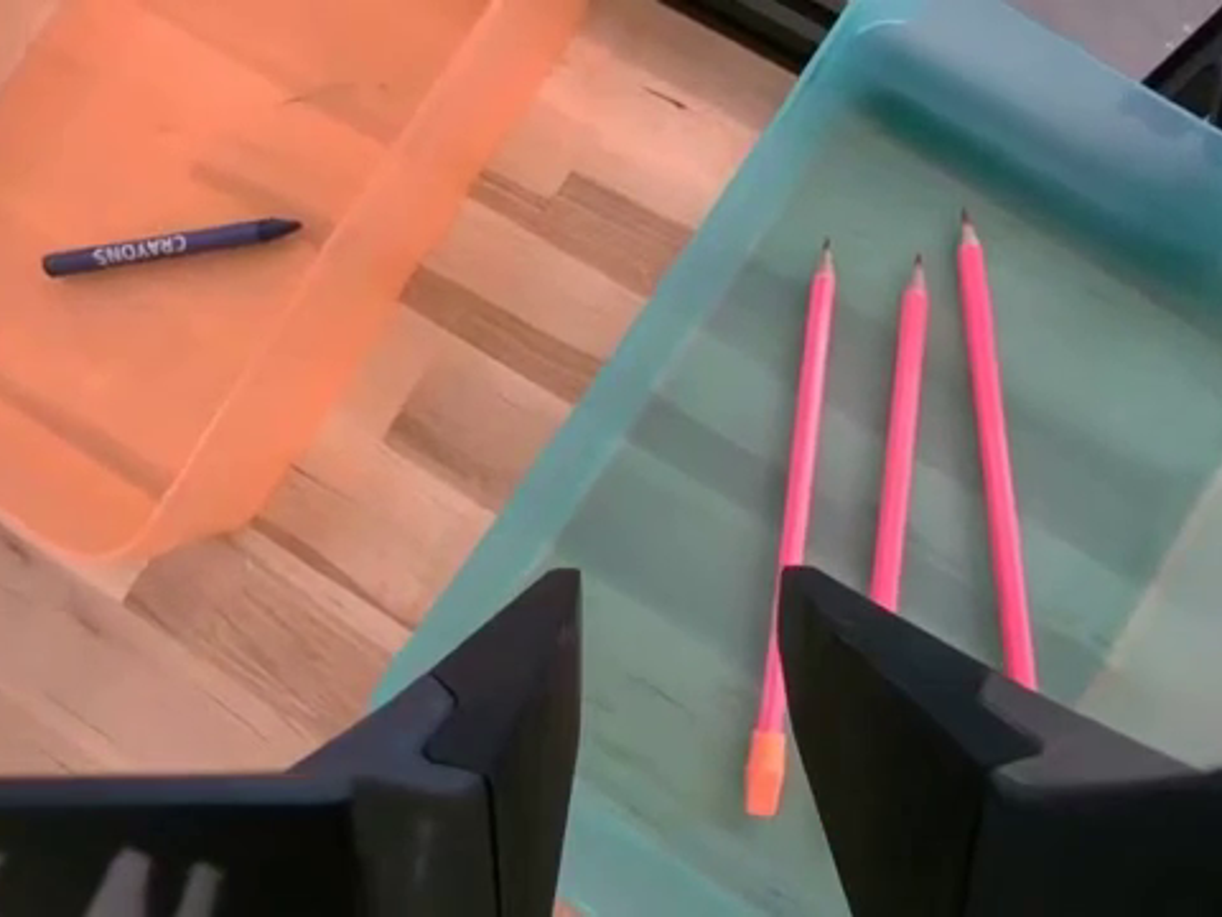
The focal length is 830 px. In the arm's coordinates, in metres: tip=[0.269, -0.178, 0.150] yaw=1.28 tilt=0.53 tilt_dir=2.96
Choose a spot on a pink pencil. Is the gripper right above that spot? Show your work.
Pink pencil: pixel (767, 750)
Spot straight below the gripper: (678, 598)
Gap right in the picture ≈ 0.026 m
Gap up in the picture ≈ -0.046 m
Picture right, in the arm's axes = (cos(yaw), sin(yaw)) = (cos(1.28), sin(1.28)) = (0.287, 0.958)
Picture up, in the arm's axes = (-sin(yaw), cos(yaw)) = (-0.958, 0.287)
Move = gap right × picture right + gap up × picture up = 0.026 × (0.287, 0.958) + (-0.046) × (-0.958, 0.287) = (0.052, 0.012) m
Goal = tip + move = (0.269, -0.178) + (0.052, 0.012) = (0.321, -0.166) m
Distance to move = √(0.052² + 0.012²) = 0.053 m
Lined up (within 0.02 m)? 0.053 ≥ 0.02, so no
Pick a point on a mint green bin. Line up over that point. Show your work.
Mint green bin: pixel (1202, 284)
Spot straight below the gripper: (678, 598)
Gap right in the picture ≈ 0.172 m
Gap up in the picture ≈ 0.101 m
Picture right, in the arm's axes = (cos(yaw), sin(yaw)) = (cos(1.28), sin(1.28)) = (0.287, 0.958)
Picture up, in the arm's axes = (-sin(yaw), cos(yaw)) = (-0.958, 0.287)
Move = gap right × picture right + gap up × picture up = 0.172 × (0.287, 0.958) + 0.101 × (-0.958, 0.287) = (-0.047, 0.194) m
Goal = tip + move = (0.269, -0.178) + (-0.047, 0.194) = (0.222, 0.016) m
Distance to move = √((-0.047)² + 0.194²) = 0.200 m
Lined up to begin with (within 0.02 m)? 0.200 ≥ 0.02, so no
